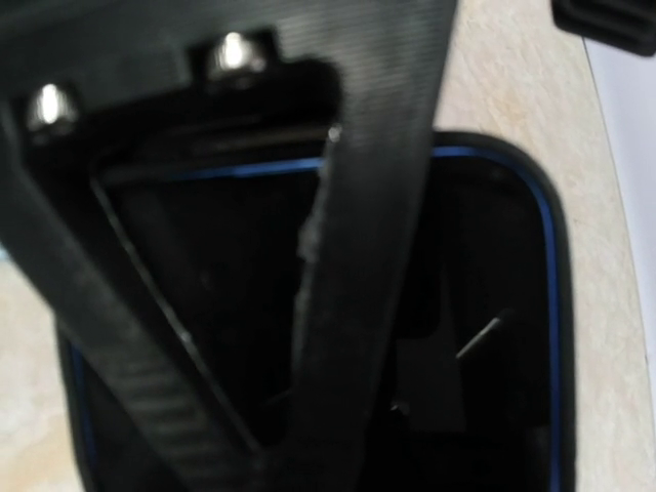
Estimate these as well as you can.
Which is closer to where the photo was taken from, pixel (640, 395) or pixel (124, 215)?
pixel (124, 215)
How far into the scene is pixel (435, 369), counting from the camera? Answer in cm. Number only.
7.5
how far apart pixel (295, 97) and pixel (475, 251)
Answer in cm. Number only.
3.2
